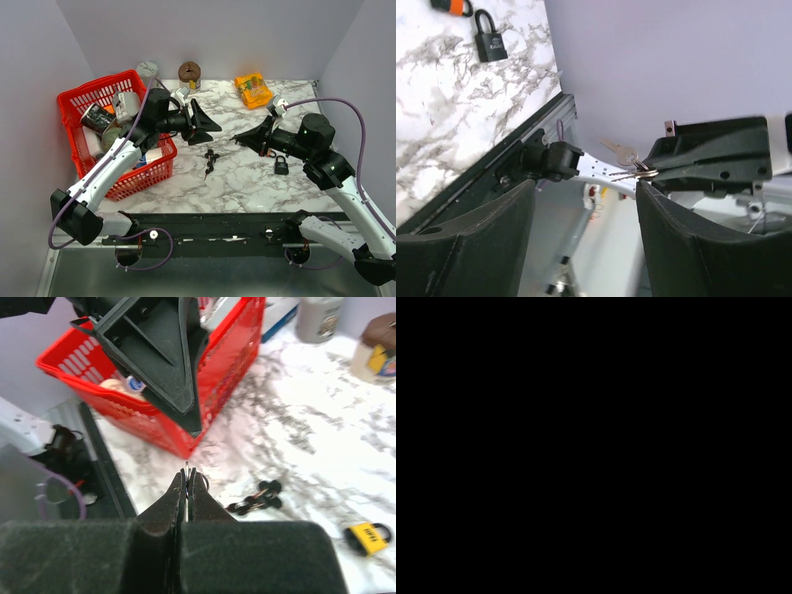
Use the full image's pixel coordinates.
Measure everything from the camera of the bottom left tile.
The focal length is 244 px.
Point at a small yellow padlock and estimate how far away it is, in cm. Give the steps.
Pixel: (368, 531)
Edges: (365, 522), (373, 554)
Apparent span = sqrt((373 - 365)^2 + (554 - 522)^2) = 33 px
Actual span ≈ 5.0 cm
Depth = focal length * actual span / apparent span = 244 * 5.0 / 33 = 37.0 cm
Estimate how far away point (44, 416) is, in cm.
75.7
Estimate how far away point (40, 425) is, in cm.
46.2
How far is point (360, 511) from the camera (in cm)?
43.3
